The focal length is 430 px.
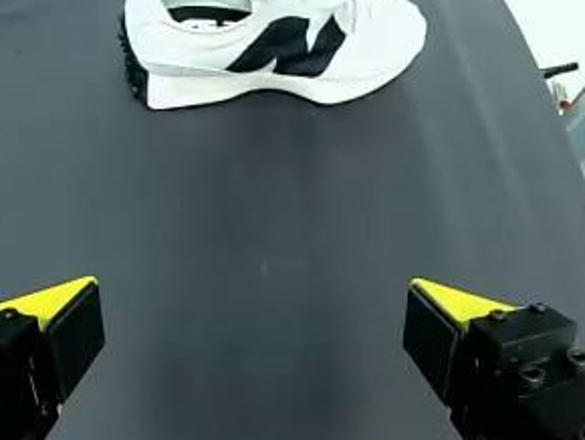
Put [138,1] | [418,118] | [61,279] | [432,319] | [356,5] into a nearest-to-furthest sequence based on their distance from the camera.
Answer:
[432,319]
[138,1]
[61,279]
[356,5]
[418,118]

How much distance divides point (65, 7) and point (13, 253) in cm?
26.4

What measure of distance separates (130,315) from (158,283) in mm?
32

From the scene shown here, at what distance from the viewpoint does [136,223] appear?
308 mm

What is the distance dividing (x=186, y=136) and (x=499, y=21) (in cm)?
44.8

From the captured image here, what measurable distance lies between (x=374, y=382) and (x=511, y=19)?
1.654ft

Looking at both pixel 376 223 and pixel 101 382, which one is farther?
pixel 376 223

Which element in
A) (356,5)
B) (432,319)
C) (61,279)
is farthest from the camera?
(356,5)

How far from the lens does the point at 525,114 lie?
0.434 m

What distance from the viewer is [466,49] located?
1.476ft

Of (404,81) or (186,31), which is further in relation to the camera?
(404,81)

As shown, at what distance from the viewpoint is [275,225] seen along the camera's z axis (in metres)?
0.331

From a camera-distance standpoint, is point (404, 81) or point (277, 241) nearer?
point (277, 241)

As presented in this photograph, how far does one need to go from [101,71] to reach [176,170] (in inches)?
4.91

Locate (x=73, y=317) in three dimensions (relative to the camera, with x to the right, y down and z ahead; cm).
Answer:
(-4.9, 2.5, 8.7)

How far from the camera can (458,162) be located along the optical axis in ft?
1.274

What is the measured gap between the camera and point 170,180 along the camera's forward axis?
1.066 feet

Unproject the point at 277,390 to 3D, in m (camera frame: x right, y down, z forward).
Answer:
(-0.009, 0.124, 0.291)

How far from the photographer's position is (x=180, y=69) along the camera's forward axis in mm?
306

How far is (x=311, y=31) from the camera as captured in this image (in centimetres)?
31.7

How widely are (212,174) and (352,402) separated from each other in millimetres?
208

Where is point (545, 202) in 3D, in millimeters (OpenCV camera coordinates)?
(268, -4, 397)

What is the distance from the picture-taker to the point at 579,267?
1.246 feet
